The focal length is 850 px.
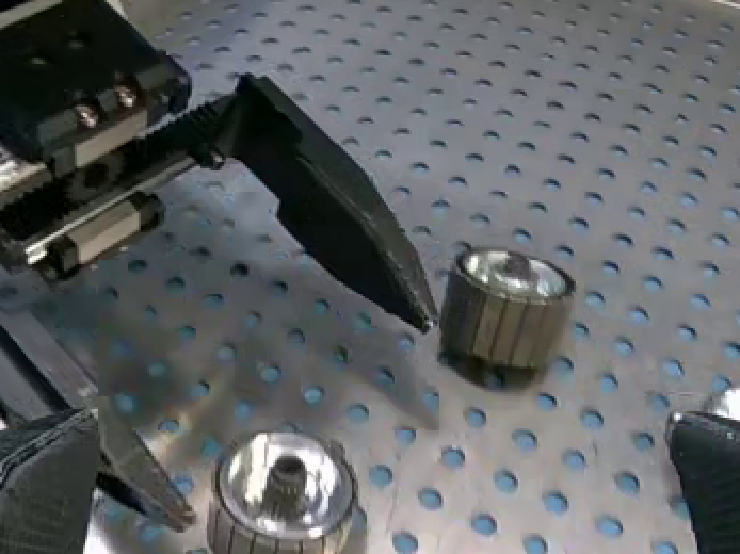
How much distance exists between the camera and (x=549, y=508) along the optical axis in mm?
225

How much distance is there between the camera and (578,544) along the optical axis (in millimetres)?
216

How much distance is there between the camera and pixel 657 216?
0.30 metres

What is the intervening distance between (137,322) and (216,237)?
4.5 centimetres

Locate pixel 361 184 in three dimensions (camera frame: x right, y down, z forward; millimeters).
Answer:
(-3, -24, 222)

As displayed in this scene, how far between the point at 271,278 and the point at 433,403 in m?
0.07

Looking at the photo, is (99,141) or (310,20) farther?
(310,20)

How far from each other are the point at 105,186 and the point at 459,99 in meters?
0.19

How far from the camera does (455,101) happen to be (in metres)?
0.34

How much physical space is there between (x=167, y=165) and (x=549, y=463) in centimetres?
13.0

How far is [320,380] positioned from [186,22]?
0.682 feet

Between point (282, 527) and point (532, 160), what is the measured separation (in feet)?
0.60

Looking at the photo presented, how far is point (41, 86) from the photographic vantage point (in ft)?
0.56

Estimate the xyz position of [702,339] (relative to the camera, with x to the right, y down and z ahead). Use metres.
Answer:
(0.103, 0.020, 0.269)

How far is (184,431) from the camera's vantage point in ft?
0.76

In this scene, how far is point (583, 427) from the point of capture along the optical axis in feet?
0.80

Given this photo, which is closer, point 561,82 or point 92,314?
point 92,314

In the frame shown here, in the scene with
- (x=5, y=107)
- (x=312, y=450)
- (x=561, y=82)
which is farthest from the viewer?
(x=561, y=82)

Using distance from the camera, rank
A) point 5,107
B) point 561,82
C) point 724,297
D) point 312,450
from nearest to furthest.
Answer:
point 5,107 < point 312,450 < point 724,297 < point 561,82

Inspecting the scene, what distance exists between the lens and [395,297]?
22.2 centimetres

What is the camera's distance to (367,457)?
9.02 inches

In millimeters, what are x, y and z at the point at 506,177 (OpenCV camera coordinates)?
(49, -35, 316)

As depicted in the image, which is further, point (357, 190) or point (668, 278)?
point (668, 278)
